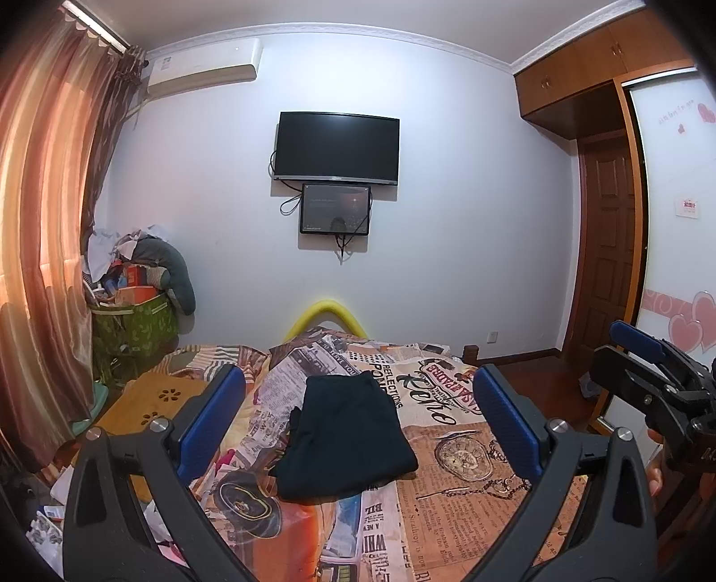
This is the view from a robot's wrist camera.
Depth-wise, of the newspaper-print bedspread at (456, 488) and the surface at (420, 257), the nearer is the newspaper-print bedspread at (456, 488).
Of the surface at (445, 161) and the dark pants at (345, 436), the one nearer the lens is the dark pants at (345, 436).
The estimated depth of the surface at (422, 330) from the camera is 1.80 meters.
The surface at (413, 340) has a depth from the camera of 1.81 meters.
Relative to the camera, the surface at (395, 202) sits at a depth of 1.60 meters.
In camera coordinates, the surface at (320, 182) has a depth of 1.46 meters.
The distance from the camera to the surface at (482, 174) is 1.65 meters.
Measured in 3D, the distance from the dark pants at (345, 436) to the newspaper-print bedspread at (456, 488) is 0.23 meters.
